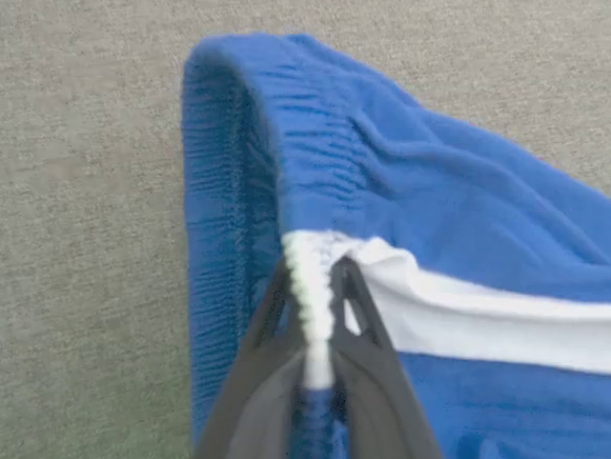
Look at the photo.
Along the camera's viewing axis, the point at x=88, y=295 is 0.13 metres out.
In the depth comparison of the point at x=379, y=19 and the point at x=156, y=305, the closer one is the point at x=156, y=305.
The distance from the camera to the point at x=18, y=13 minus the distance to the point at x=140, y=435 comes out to 0.04 metres.
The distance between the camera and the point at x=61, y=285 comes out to 0.13 metres.
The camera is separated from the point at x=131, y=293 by 0.13 metres.
